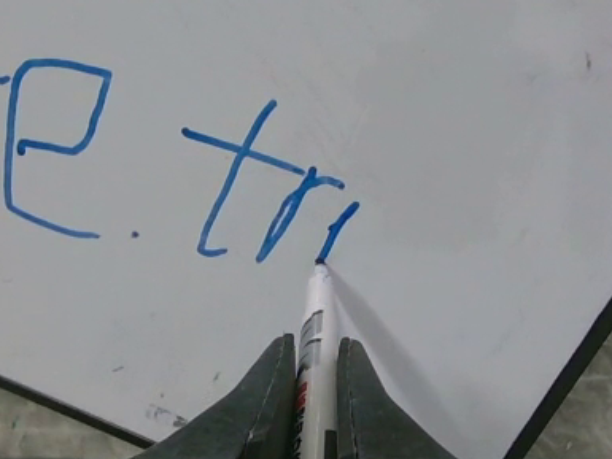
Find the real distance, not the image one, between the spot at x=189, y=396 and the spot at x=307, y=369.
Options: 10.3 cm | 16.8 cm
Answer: 10.3 cm
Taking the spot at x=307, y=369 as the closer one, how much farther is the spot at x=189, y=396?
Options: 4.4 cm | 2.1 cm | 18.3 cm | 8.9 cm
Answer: 8.9 cm
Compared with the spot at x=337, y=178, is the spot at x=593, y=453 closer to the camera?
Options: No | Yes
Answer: No
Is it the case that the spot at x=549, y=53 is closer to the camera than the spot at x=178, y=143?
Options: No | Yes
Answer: Yes
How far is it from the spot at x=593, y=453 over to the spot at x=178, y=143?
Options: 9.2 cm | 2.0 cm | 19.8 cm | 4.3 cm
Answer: 19.8 cm
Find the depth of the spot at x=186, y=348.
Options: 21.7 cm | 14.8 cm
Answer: 21.7 cm
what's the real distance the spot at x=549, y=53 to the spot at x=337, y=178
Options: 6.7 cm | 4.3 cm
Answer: 6.7 cm
